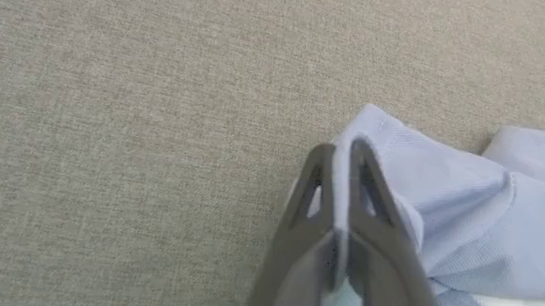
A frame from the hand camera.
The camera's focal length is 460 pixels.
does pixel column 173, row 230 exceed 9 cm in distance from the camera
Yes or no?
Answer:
Yes
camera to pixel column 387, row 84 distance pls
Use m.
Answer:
About 0.246 m from the camera.
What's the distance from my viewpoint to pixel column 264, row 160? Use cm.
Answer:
It's about 20.3 cm away.
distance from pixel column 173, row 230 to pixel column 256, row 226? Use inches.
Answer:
They're about 1.3 in apart.
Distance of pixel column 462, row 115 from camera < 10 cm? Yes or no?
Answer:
No
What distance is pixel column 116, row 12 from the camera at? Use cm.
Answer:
Close to 21.1 cm.
